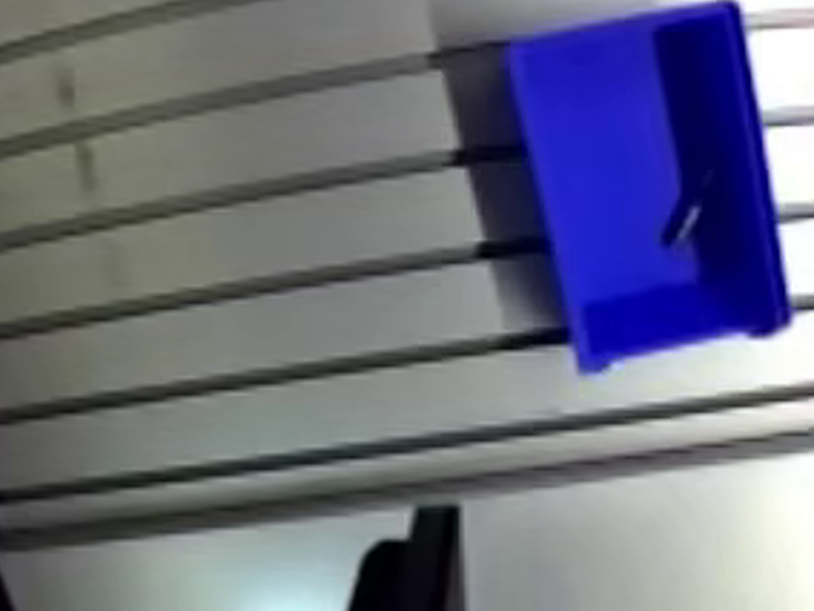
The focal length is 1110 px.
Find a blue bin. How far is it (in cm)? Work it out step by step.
Location: (629, 84)
Opposite edges: (621, 22), (685, 343)
Apparent size = sqrt((685 - 621)^2 + (343 - 22)^2) = 327 px
Physical size: about 16.0 cm
Depth = focal length * physical size / apparent size = 1110 * 16.0 / 327 = 54.3 cm
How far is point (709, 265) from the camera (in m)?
0.553
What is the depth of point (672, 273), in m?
0.560
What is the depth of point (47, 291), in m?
0.559
